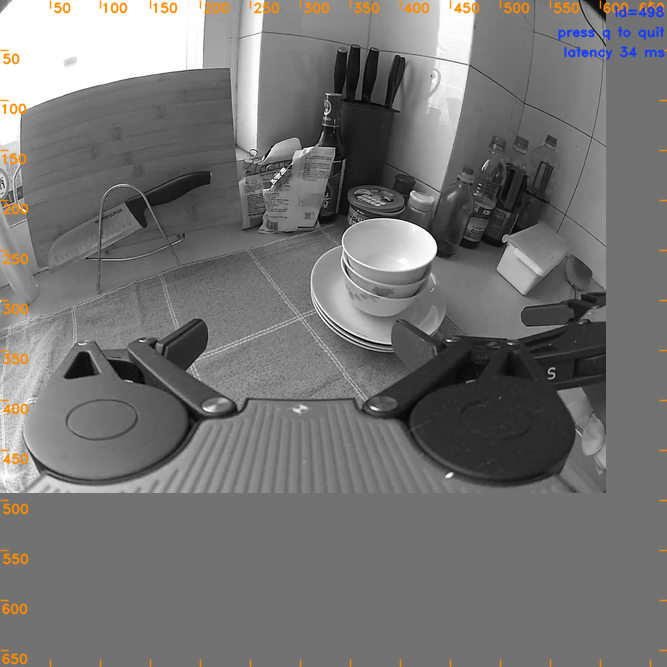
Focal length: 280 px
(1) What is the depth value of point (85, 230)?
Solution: Approximately 32.2 cm.
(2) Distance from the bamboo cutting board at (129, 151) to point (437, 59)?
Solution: That's roughly 53.6 cm.
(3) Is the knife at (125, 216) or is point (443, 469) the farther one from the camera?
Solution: I think the knife at (125, 216).
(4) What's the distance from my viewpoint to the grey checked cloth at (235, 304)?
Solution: Around 36.9 cm.
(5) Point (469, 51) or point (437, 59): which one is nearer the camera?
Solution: The closer one is point (469, 51).
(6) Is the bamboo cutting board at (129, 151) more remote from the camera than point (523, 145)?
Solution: No.
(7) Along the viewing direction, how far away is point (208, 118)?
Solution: The depth is 37.3 cm.
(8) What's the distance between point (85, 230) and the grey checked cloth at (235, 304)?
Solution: 25.0 cm or so.
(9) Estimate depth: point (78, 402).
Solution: Looks like 4.4 cm.
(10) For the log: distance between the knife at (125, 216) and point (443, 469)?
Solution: Close to 42.5 cm.
